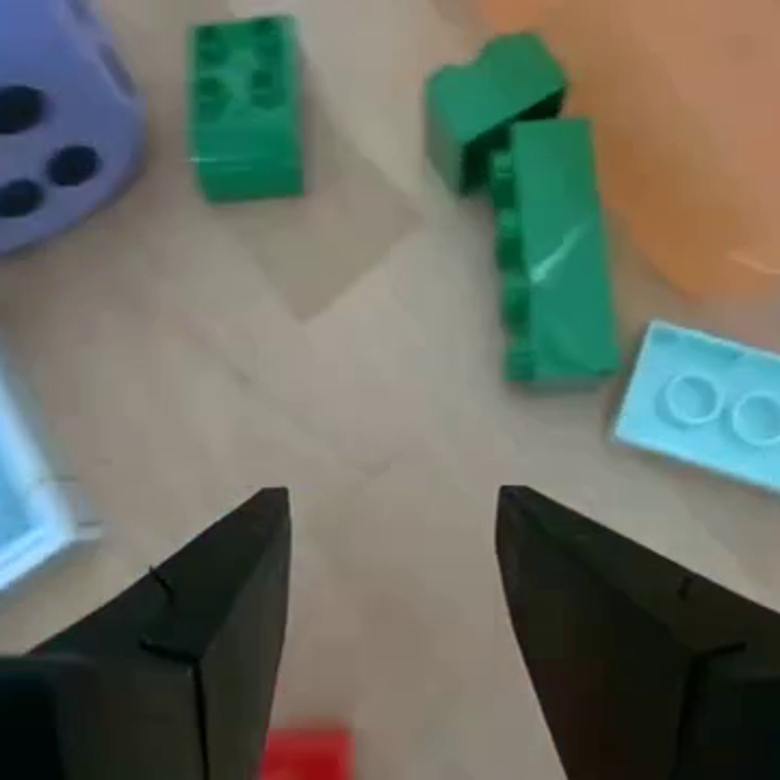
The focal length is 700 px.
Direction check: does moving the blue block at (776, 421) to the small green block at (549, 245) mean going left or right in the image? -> Left.
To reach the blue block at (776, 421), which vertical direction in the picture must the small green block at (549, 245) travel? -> Down.
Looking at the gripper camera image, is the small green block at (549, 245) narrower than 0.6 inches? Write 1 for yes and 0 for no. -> 0
